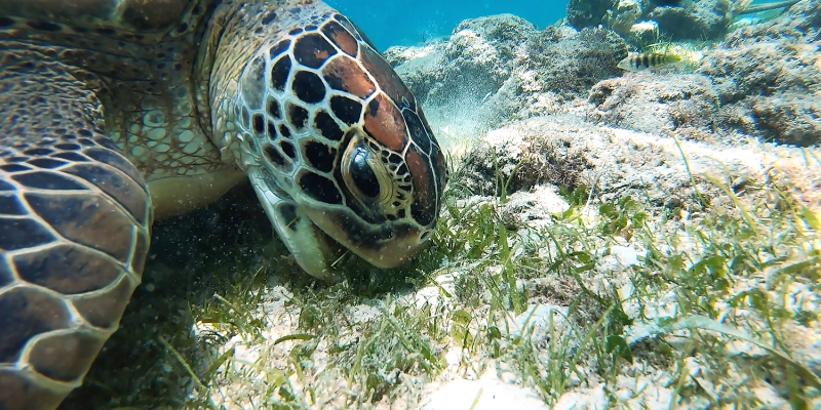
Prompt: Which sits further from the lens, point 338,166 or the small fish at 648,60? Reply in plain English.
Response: The small fish at 648,60, it's more distant.

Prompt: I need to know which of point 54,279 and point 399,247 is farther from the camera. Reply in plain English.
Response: Farther: point 399,247

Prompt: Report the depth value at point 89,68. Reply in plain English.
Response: I'd say 19.5 in.

